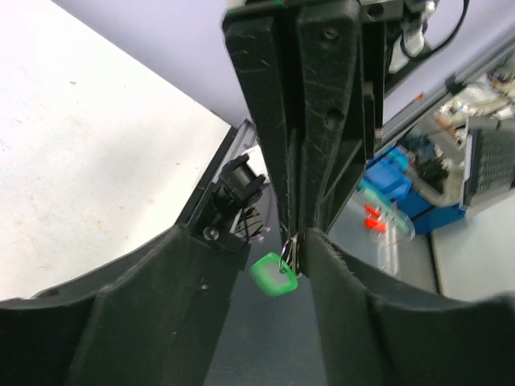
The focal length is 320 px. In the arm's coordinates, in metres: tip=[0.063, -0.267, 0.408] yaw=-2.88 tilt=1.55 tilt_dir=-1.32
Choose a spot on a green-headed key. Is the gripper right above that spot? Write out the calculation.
Green-headed key: pixel (273, 274)
Where the gripper would land: (92, 362)
Offset right in the image ≈ 0.022 m
Offset up in the image ≈ -0.011 m (measured parallel to the ground, though from here the point appears above the landing spot)
Image right, in the arm's axes = (cos(yaw), sin(yaw)) = (cos(-2.88), sin(-2.88)) = (-0.966, -0.259)
Image up, in the arm's axes = (-sin(yaw), cos(yaw)) = (0.259, -0.966)
Move = offset right × image right + offset up × image up = 0.022 × (-0.966, -0.259) + (-0.011) × (0.259, -0.966) = (-0.024, 0.005) m
Goal = tip + move = (0.063, -0.267) + (-0.024, 0.005) = (0.039, -0.262) m
Length of the move = √((-0.024)² + 0.005²) = 0.025 m
Lined up (within 0.02 m)? 0.025 ≥ 0.02, so no
